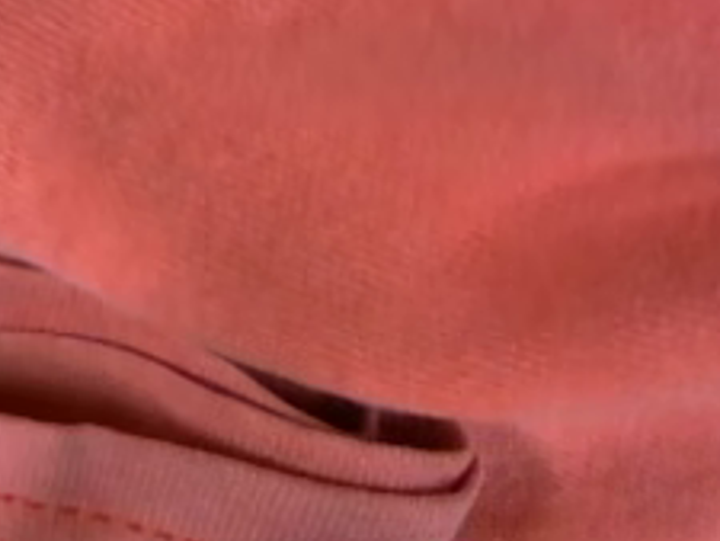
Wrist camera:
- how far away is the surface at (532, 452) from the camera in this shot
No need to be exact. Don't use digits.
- Four inches.
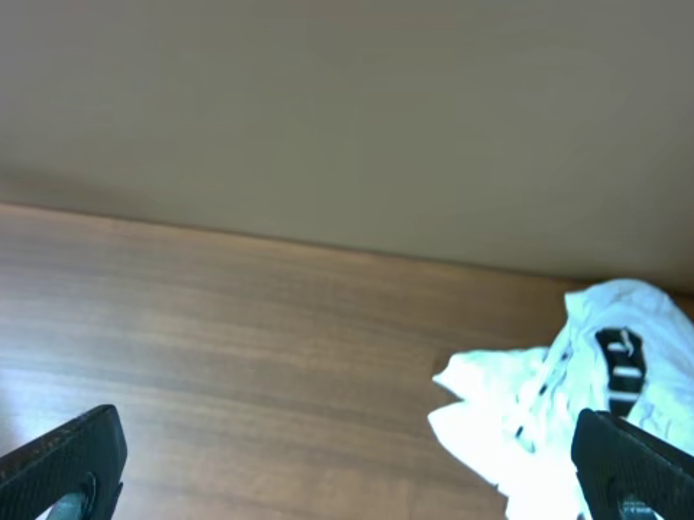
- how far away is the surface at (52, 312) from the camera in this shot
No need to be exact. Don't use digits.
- Twenty-three inches.
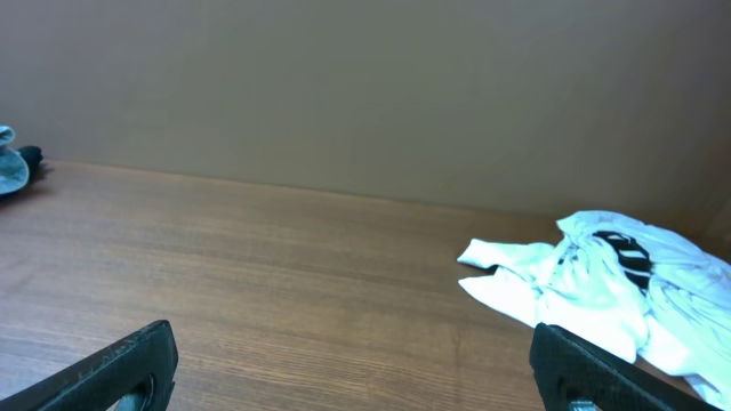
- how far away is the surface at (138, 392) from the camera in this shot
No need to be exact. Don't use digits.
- Three inches.
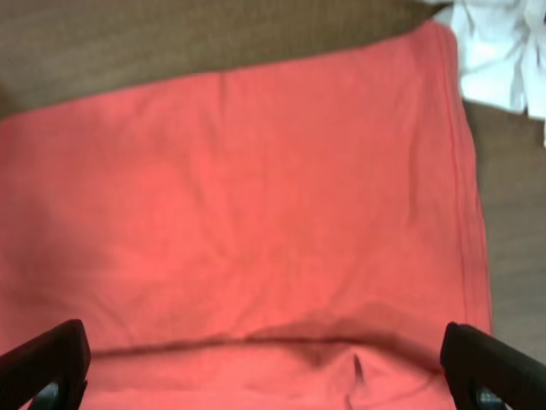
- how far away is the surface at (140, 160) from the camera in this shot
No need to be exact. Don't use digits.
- Twelve inches.
